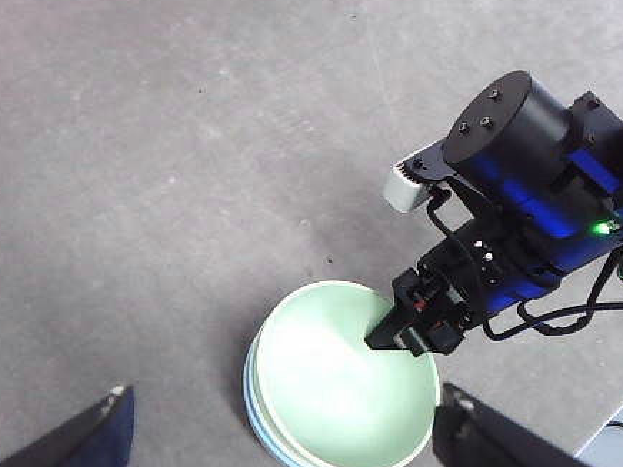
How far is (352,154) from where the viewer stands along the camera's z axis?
0.687 m

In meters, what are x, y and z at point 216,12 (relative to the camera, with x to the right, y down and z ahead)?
(-0.113, -0.262, 0.788)

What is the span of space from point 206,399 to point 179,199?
204 mm

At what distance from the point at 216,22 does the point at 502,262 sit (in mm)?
516

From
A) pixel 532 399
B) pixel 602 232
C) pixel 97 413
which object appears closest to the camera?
pixel 97 413

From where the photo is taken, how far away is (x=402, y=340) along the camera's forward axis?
467mm

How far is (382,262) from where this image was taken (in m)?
0.610

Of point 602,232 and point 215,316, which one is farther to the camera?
point 215,316

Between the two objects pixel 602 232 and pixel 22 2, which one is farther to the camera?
pixel 22 2

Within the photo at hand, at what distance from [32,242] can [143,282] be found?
0.106 meters

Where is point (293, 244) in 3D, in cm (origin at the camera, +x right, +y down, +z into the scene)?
(-1.7, 1.1, 60.7)

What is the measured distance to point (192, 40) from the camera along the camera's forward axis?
751 millimetres

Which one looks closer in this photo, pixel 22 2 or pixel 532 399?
pixel 532 399

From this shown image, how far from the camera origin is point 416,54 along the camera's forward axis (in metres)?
0.801

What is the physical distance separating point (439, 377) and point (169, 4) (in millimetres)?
532

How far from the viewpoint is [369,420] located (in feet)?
1.526

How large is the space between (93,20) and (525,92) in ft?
1.825

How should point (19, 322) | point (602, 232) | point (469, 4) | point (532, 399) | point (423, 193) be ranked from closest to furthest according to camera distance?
point (602, 232) < point (423, 193) < point (19, 322) < point (532, 399) < point (469, 4)

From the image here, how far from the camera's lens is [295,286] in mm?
580

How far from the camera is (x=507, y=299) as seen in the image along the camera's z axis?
40.9 centimetres

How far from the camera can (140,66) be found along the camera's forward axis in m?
0.714

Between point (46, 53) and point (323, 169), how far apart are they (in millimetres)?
324

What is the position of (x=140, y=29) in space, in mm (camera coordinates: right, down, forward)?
(-194, -231, 749)
